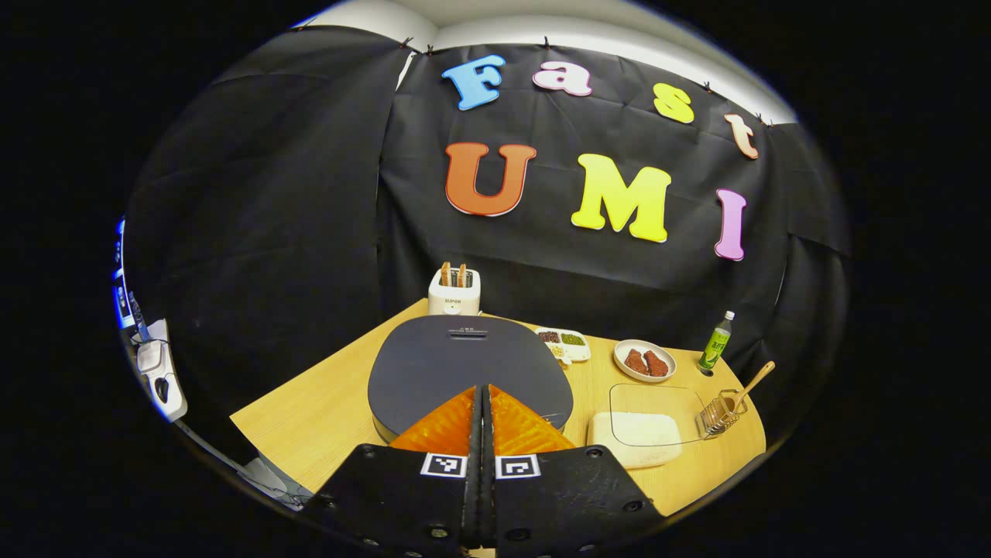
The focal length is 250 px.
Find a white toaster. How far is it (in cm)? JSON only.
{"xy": [454, 292], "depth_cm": 54.2}
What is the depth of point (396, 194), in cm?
81.7
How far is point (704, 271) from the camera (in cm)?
64.3
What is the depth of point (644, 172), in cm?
62.0
